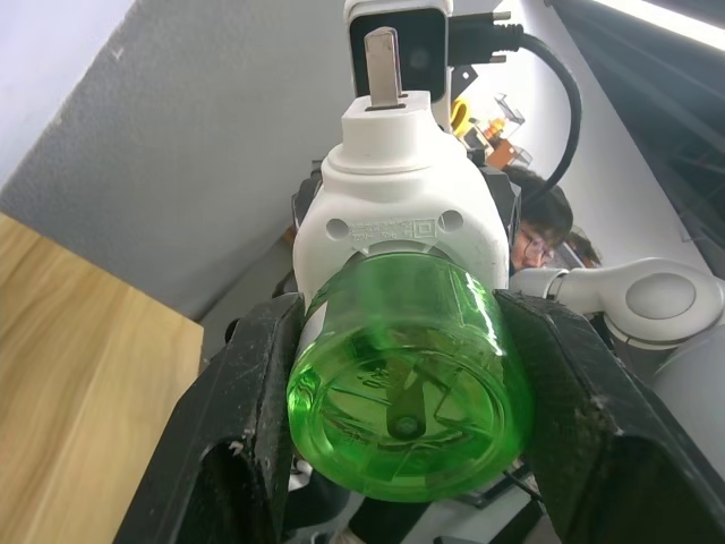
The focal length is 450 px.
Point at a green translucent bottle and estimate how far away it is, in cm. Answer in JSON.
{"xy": [411, 402], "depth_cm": 7.8}
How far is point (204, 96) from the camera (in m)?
0.628
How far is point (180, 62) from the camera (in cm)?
57.8
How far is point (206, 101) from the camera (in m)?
0.634
